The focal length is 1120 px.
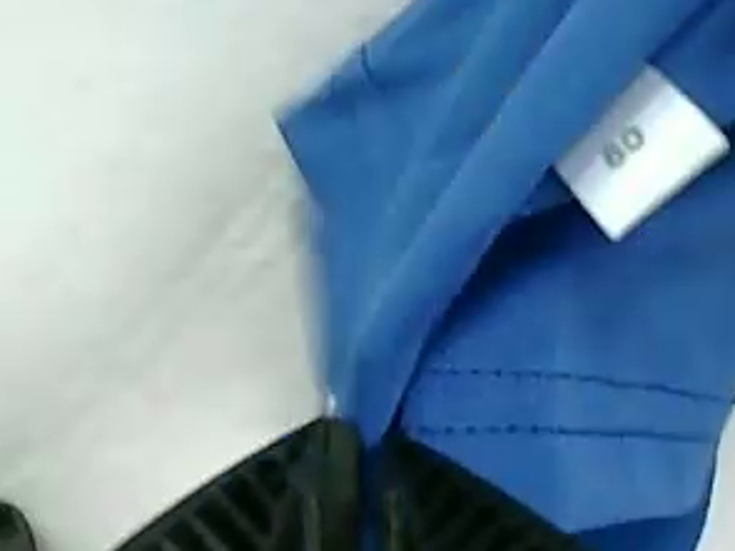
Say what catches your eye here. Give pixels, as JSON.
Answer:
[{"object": "small white label", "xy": [634, 148]}]

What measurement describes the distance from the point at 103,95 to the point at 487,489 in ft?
0.463

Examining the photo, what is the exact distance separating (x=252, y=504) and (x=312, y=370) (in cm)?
11.9

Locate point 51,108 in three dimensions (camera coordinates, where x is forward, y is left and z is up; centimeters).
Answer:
(23.2, 6.4, 3.4)

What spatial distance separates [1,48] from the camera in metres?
0.231

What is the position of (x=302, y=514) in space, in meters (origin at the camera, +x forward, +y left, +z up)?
(0.118, 0.007, -0.025)

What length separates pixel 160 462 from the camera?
0.248 m

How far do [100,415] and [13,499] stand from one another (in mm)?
31

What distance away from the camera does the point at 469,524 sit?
0.371 ft

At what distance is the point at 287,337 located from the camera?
0.235 metres

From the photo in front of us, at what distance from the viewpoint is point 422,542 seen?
112 millimetres

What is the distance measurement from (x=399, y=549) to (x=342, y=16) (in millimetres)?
126

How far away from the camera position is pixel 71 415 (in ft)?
0.816

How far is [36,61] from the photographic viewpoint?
23.0 centimetres

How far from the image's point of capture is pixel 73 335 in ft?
0.800

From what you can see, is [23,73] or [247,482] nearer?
[247,482]
